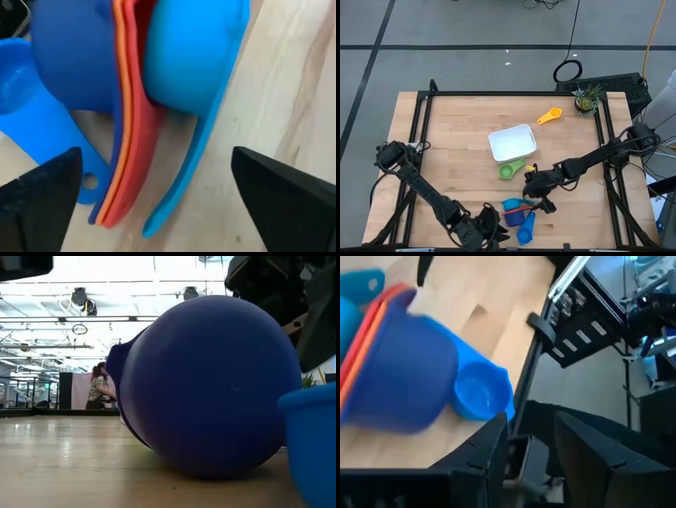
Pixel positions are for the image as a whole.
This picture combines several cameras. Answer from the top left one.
- the light blue cup at (x=193, y=43) distance from viewpoint: 11 cm
- the orange cup at (x=126, y=91) distance from fingertips: 3 cm
- Image up/down needed from the gripper's centerline for the light blue cup at (x=193, y=43): up
- the light blue cup at (x=193, y=43) side relative to gripper (left/right): right
